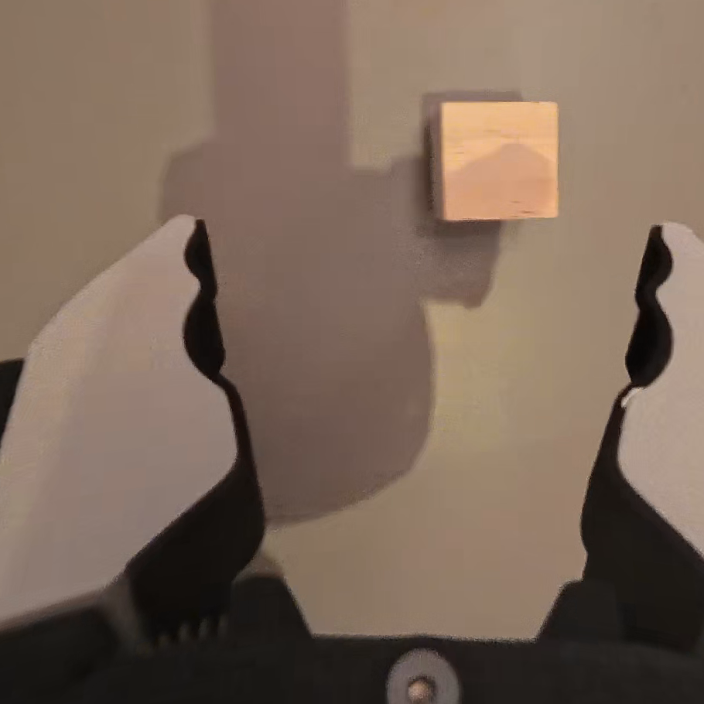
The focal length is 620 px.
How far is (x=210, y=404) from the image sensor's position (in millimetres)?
84

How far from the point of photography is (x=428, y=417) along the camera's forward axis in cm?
25.9

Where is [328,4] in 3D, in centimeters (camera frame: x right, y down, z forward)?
(-0.8, -13.1, 21.9)

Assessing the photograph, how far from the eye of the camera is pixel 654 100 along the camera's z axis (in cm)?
22.4

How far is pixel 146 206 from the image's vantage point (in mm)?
241

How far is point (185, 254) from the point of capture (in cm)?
11.1

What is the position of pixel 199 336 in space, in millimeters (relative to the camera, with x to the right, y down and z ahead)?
(-23, -3, 100)

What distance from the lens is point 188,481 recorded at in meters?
0.07

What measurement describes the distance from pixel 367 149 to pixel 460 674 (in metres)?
0.21

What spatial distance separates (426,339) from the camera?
25.1 centimetres

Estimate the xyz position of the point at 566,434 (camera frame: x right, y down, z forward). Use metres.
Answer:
(0.091, 0.033, 0.260)

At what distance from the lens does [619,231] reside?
237 millimetres

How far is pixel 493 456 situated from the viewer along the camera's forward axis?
0.862 feet
